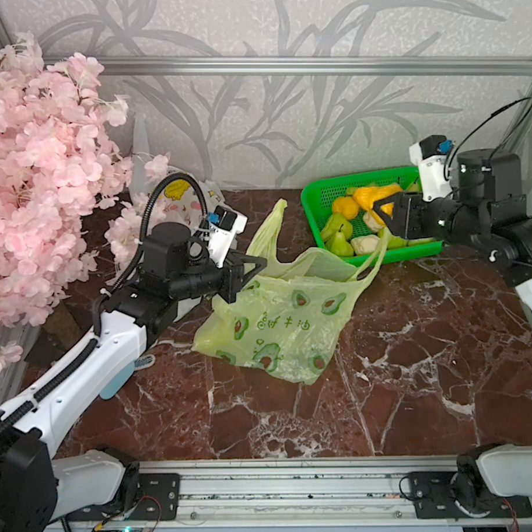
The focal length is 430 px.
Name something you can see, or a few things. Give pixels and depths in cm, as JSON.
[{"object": "aluminium base rail", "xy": [360, 508], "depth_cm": 73.9}]
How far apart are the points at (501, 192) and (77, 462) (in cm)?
63.4
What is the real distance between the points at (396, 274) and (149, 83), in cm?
75.4
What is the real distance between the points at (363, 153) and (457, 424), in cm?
69.3
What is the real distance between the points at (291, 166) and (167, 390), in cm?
67.0
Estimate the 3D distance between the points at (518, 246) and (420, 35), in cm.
65.2
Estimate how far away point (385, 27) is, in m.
0.926
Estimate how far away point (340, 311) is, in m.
0.832
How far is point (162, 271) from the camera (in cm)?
60.1
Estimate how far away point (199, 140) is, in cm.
114.6
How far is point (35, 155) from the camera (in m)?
0.556
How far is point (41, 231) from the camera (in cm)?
57.6
